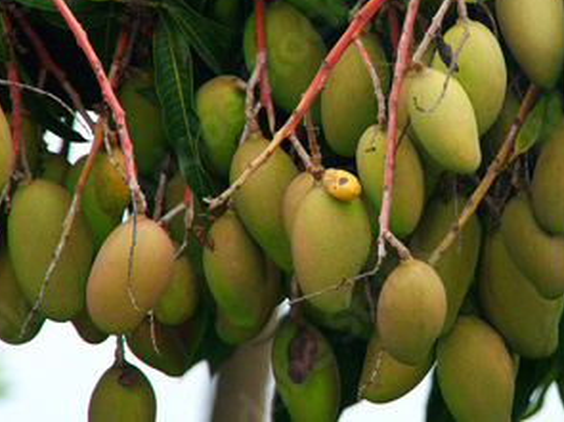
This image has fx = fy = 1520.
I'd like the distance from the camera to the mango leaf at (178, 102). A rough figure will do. 122 cm
